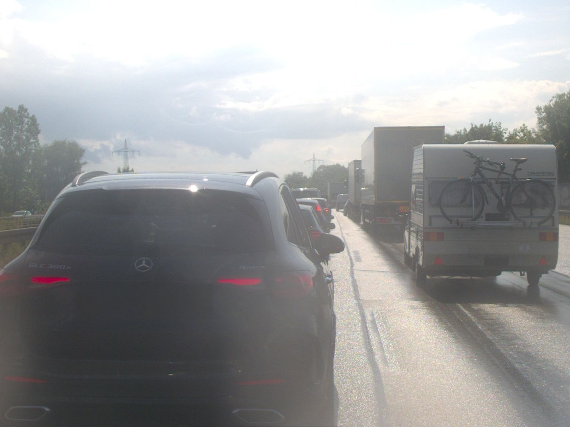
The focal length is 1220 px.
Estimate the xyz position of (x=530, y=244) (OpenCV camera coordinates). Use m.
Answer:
(3.83, 0.48, 19.13)

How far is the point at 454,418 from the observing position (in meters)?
8.47

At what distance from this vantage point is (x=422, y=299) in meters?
19.4

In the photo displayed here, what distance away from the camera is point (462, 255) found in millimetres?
19208

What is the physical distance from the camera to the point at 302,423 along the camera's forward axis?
585 cm

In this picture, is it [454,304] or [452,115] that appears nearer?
[454,304]

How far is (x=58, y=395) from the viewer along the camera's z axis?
19.1 ft

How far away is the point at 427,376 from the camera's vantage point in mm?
10389

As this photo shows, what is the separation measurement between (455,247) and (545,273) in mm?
1642

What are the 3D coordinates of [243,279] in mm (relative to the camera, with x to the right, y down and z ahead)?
(-201, 316, 5847)

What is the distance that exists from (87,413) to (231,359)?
73 cm

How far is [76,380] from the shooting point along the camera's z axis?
5887 millimetres

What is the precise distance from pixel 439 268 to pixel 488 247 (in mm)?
827

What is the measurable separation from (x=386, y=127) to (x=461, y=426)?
35664 mm

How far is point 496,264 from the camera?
63.5 ft

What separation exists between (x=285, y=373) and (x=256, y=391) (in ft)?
0.65

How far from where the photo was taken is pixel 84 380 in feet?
19.2

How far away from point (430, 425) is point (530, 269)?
38.1 feet

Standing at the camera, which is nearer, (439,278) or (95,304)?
(95,304)

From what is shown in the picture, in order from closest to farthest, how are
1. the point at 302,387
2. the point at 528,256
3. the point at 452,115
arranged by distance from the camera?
the point at 302,387
the point at 528,256
the point at 452,115

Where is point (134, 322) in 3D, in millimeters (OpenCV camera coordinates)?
(-736, 529, 5958)

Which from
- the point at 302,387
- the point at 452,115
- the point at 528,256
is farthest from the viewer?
the point at 452,115

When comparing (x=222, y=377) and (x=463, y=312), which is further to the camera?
(x=463, y=312)
